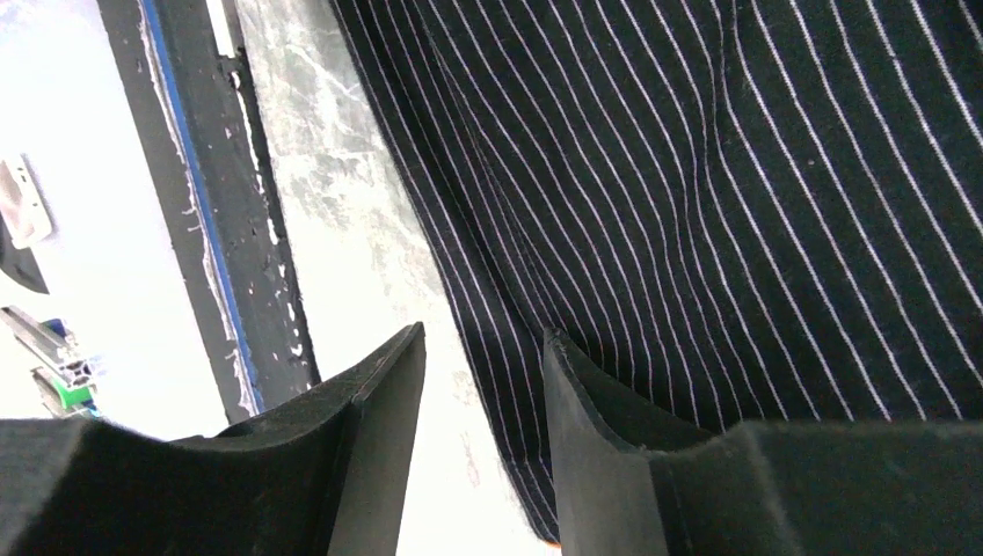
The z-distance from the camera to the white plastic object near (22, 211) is 19.0 in.
